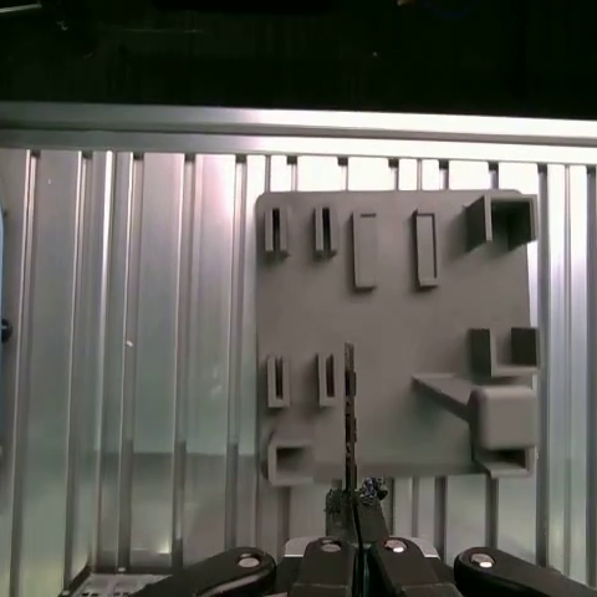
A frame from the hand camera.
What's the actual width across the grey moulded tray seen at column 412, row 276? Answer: Best guess: 0.199 m.
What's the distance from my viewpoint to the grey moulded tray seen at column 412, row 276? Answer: I'd estimate 0.373 m.
